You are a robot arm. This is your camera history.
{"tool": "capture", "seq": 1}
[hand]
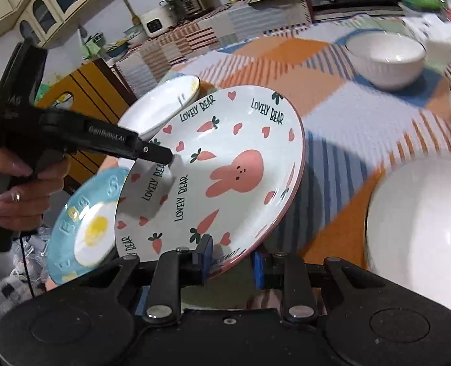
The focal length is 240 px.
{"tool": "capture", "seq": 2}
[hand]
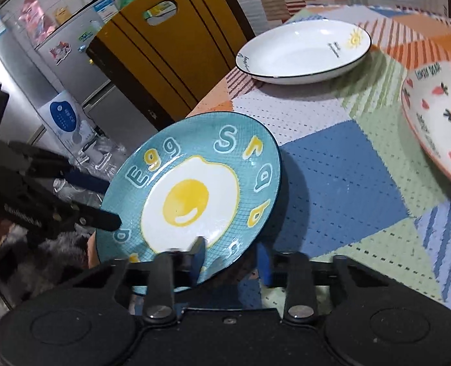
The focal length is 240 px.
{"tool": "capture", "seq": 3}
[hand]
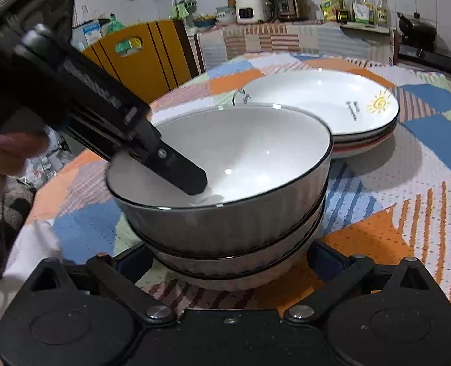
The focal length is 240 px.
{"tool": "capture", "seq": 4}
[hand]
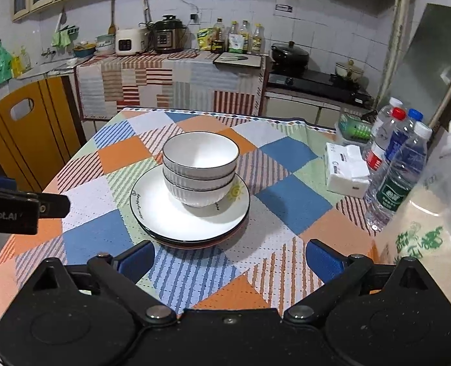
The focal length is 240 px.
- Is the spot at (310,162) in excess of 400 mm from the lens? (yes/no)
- Yes.
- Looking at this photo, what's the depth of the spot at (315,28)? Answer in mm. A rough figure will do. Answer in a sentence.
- Its depth is about 1396 mm.
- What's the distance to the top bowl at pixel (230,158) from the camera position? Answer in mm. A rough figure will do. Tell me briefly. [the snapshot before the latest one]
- Roughly 163 mm.
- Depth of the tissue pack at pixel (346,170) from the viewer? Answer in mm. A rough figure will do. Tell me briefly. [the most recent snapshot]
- About 474 mm from the camera.
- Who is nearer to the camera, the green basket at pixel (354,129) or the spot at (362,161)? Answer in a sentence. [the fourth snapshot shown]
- The spot at (362,161) is the nearer one.
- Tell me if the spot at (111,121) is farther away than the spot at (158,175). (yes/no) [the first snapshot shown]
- Yes.
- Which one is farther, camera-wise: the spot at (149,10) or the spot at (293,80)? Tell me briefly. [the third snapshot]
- The spot at (149,10), by depth.
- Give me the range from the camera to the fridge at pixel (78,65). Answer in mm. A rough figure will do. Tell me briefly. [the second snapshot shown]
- 903 mm or so.
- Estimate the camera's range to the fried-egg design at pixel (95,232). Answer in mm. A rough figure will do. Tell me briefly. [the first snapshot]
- Roughly 313 mm from the viewpoint.
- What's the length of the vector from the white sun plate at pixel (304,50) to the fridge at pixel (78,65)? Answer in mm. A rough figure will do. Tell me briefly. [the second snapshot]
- About 1077 mm.
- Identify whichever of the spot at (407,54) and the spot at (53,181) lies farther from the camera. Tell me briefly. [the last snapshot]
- Looks like the spot at (407,54).
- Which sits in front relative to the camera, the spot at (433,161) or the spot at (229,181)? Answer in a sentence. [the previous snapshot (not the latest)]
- It looks like the spot at (229,181) is nearer.
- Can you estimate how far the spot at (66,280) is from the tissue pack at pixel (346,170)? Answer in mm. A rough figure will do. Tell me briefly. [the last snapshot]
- approx 520 mm
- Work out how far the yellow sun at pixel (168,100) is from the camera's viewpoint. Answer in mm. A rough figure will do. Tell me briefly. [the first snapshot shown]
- Approximately 500 mm.
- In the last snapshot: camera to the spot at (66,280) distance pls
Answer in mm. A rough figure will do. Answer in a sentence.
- The spot at (66,280) sits about 65 mm away.
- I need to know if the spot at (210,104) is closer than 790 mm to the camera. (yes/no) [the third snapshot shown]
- Yes.
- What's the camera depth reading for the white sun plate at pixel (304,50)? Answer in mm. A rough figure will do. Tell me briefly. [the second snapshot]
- 326 mm from the camera.
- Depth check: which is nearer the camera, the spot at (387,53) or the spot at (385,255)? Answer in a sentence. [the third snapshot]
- The spot at (385,255) is nearer the lens.
